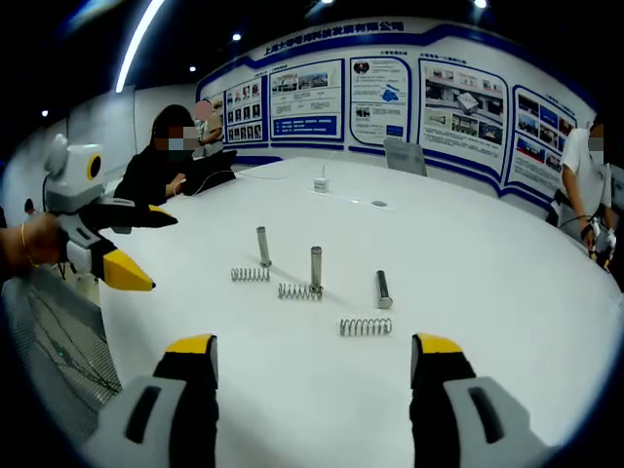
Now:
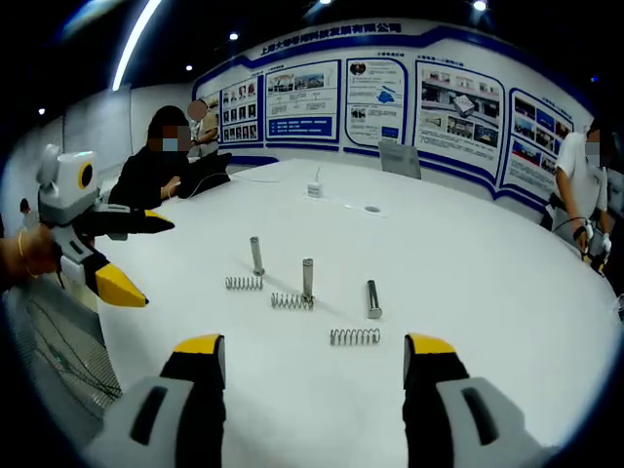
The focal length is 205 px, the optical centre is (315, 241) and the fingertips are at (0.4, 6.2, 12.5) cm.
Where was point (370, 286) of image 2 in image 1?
[379, 276]
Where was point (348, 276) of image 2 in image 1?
[356, 267]
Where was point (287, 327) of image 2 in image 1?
[294, 318]
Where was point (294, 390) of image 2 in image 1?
[301, 383]
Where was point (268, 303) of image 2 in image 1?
[275, 294]
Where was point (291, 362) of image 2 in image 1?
[298, 354]
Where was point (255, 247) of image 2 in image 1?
[262, 237]
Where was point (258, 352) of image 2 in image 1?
[264, 344]
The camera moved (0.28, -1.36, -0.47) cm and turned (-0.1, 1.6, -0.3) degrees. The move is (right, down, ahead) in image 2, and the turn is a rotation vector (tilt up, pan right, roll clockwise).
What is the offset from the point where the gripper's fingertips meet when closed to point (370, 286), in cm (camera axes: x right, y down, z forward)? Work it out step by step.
In image 1: (379, 276)
Lens distortion: small
With the camera's turn undone = (379, 276) rotated by (0.1, -1.6, 0.3) degrees = (373, 276)
Parallax in y = 276 - 286 = -10 px
Pixels from centre = 276 - 241 = 35 px
Depth = (focal length * move down - pixels from centre * move ahead) / parallax = (205 * (-1.36) - 35 * (-0.47)) / (-10) = (-278.8 - (-16.45)) / (-10) = -262.35 / (-10) = 26.2 cm
Right of the camera ~ 7.3 cm
Down from the camera ~ 6.0 cm
Offset = (right, down, depth) - fingertips = (7.3, 6.0, 26.2) - (0.4, 6.2, 12.5) = (6.9, -0.2, 13.7) cm
If I closed now, would that point be between the fingertips? no
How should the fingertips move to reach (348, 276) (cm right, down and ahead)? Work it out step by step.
In image 1: (356, 267)
Lens distortion: small
With the camera's turn undone = (356, 267) rotated by (0.1, -1.6, 0.3) degrees = (350, 267)
Parallax in y = 267 - 276 = -9 px, too small to triangulate
Depth ~ 28.9 cm
Right of the camera ~ 4.7 cm
Down from the camera ~ 5.1 cm
Offset = (right, down, depth) - fingertips = (4.7, 5.1, 28.9) - (0.4, 6.2, 12.5) = (4.3, -1.1, 16.4) cm
If I closed now, would that point be between the fingertips? no
